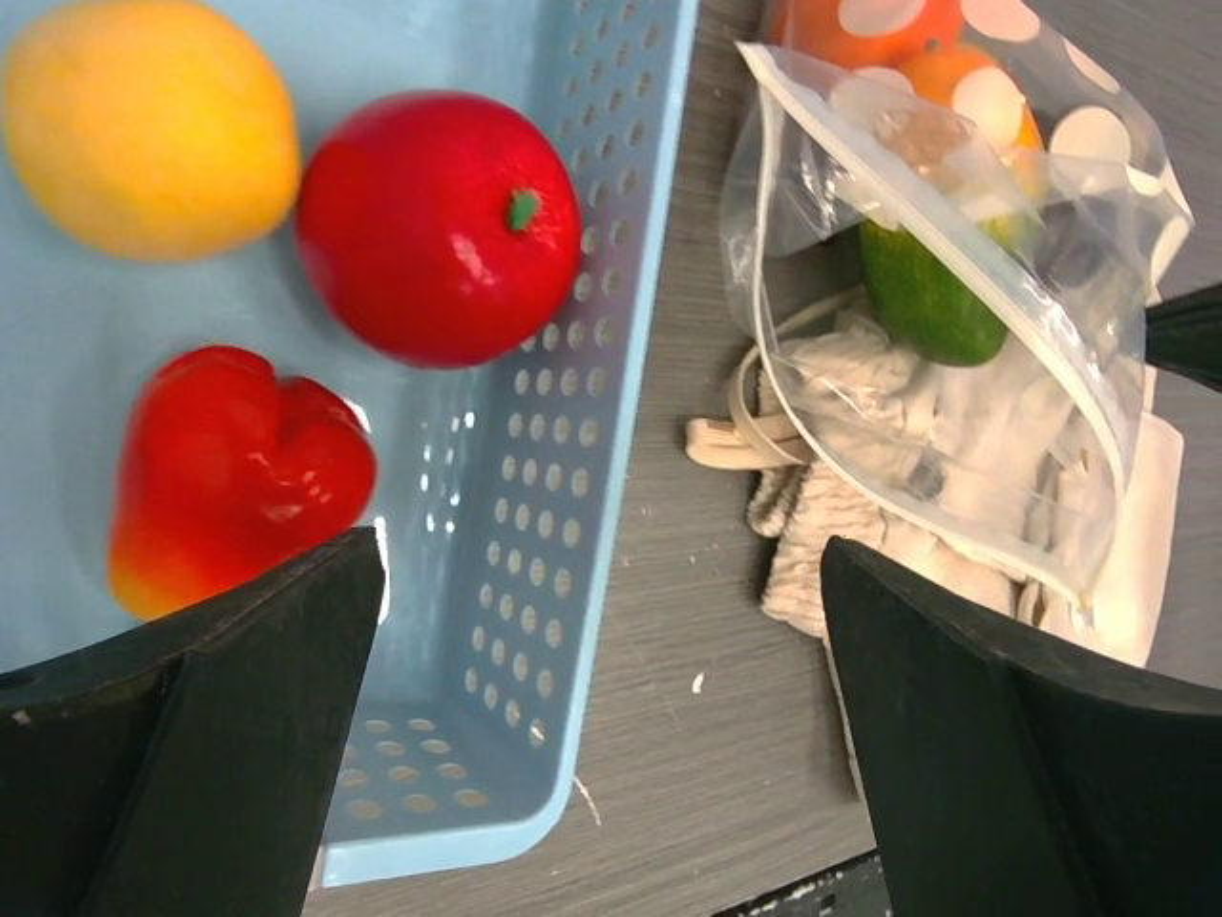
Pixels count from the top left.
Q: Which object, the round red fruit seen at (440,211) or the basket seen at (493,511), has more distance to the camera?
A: the basket
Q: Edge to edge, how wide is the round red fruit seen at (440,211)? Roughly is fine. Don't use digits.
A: seven centimetres
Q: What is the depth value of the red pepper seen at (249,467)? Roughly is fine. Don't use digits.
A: eighteen centimetres
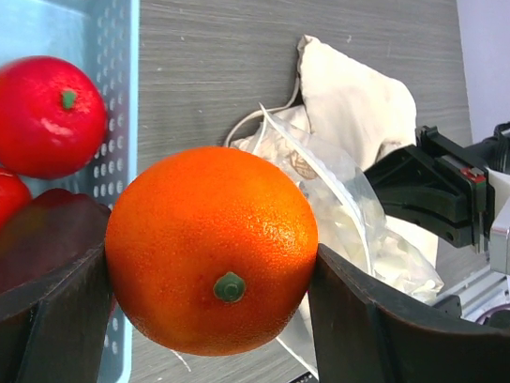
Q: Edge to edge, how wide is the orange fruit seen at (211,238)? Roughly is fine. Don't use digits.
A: seven centimetres
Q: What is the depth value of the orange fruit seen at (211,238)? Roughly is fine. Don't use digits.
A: eleven centimetres
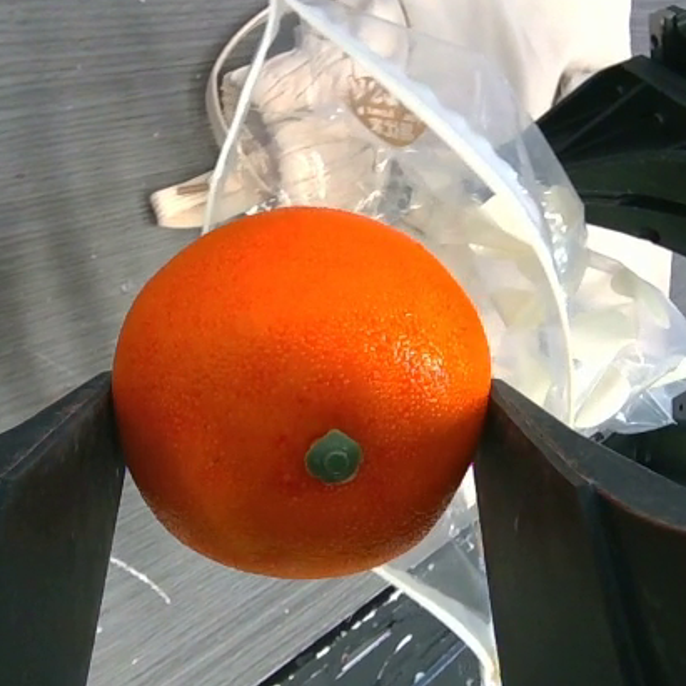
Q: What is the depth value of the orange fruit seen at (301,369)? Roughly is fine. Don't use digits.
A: eleven centimetres
